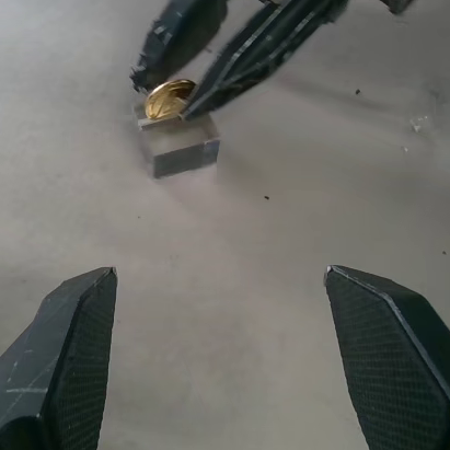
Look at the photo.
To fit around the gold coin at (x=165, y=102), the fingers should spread 1.3 cm.
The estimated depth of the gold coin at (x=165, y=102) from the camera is 17.6 cm.
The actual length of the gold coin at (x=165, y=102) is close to 1.9 cm.
